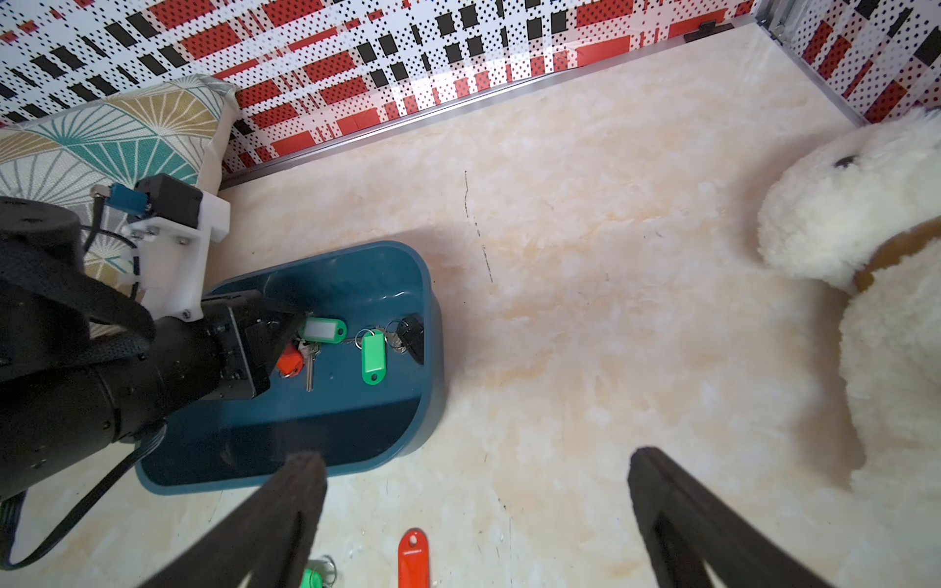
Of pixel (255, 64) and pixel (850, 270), pixel (255, 64) is higher.
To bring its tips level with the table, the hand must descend 16.9 centimetres.
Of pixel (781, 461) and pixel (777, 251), pixel (777, 251) is higher.
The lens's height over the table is 27.4 centimetres.
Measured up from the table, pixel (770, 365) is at 0.0 centimetres.
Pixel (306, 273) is 5.7 centimetres above the table.
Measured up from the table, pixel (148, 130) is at 11.8 centimetres.
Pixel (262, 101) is 5.5 centimetres above the table.
